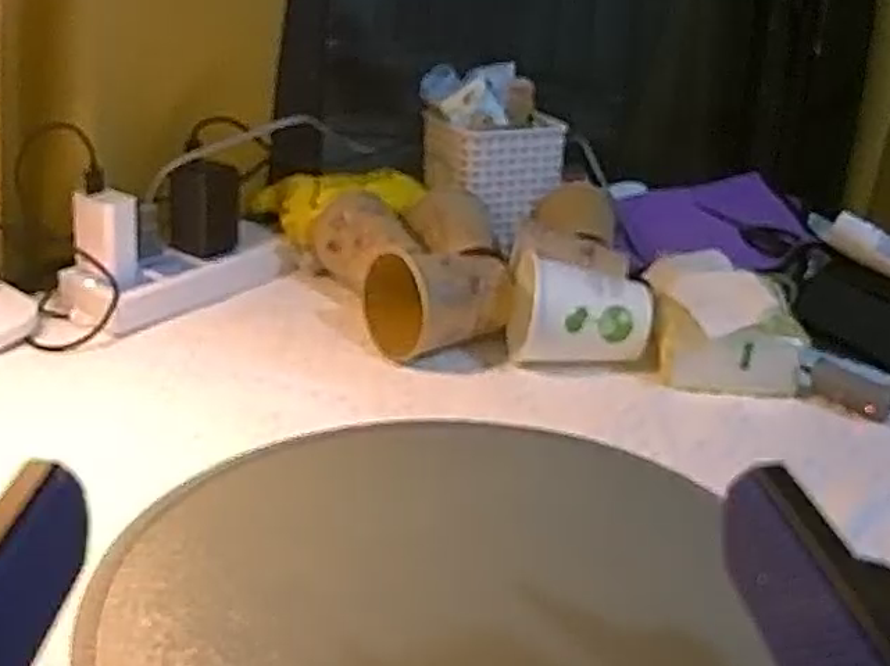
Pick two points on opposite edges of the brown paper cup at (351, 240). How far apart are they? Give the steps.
Real span ≈ 6.7 cm
Opposite edges: (320, 264), (392, 211)
Apparent span = √((392 − 320)² + (264 − 211)²) = 89 px
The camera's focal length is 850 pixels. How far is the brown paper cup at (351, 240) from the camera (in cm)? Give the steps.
Depth = focal length × real span ÷ apparent span = 850 × 6.7 ÷ 89 = 64.0 cm
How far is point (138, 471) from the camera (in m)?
0.41
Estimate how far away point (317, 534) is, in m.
0.37
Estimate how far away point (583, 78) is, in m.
1.09
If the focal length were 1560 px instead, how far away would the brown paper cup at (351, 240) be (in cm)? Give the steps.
Depth = focal length × real span ÷ apparent span = 1560 × 6.7 ÷ 89 = 117.4 cm
